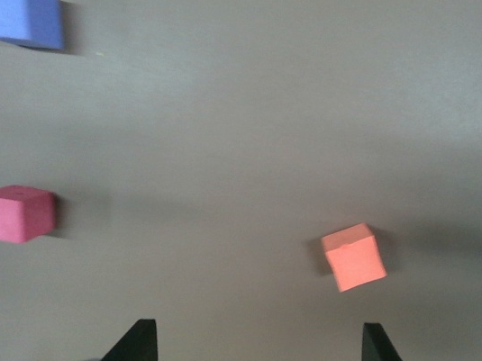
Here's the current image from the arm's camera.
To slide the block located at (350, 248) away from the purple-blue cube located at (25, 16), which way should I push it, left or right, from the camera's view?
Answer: right
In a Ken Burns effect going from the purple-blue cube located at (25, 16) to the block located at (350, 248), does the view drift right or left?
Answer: right
